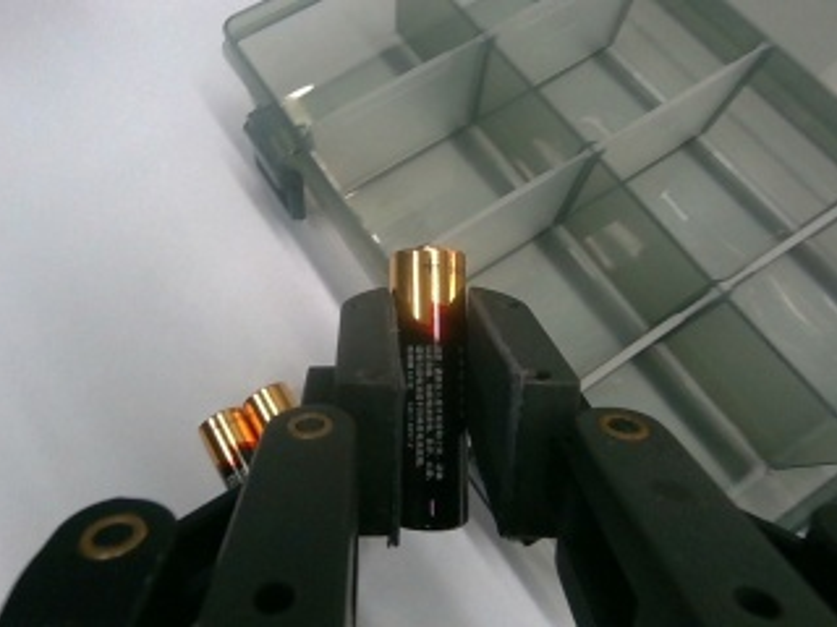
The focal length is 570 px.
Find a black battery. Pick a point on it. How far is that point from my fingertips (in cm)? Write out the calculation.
Where the fingertips would meet: at (420, 345), depth ≈ 11.2 cm
Black battery: at (425, 393), depth ≈ 9.6 cm
Forward = object depth - fingertip depth = 9.6 - 11.2 = -1.6 cm
Right of the fingertips ≈ 0.0 cm
Down from the fingertips ≈ 0.7 cm
Straight-line distance = sqrt(forward^2 + right^2 + down^2) = sqrt((-1.6)^2 + 0.0^2 + 0.7^2) = 1.7 cm
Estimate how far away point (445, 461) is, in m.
0.095
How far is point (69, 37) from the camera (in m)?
0.230
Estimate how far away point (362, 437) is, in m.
0.076
